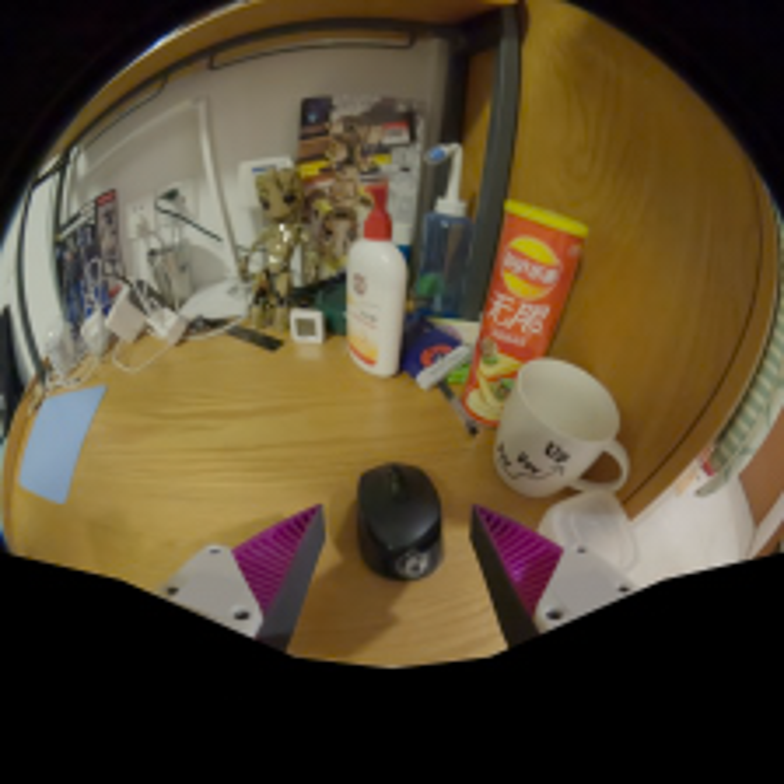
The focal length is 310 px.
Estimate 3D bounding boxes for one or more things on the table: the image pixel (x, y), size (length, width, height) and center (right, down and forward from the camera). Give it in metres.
1. black computer mouse: [397, 505]; [0.088, 0.055, 0.035]; [0.004, 0.096, 0.207] m

